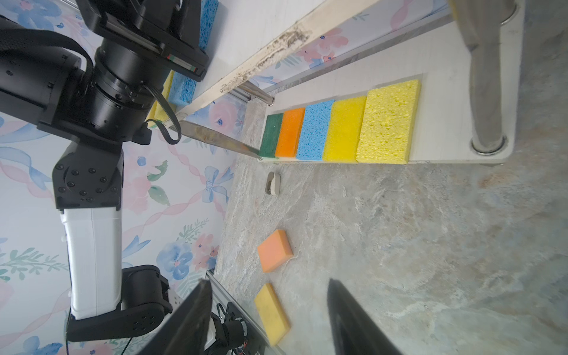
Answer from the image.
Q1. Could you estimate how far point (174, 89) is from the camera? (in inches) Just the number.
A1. 10.4

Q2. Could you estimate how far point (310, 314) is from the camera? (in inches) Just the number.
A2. 17.7

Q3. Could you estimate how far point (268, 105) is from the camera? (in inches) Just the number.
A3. 24.4

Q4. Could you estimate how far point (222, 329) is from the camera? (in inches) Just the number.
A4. 21.4

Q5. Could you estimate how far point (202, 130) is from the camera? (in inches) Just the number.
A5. 18.7

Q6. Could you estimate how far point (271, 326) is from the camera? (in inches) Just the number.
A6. 19.7

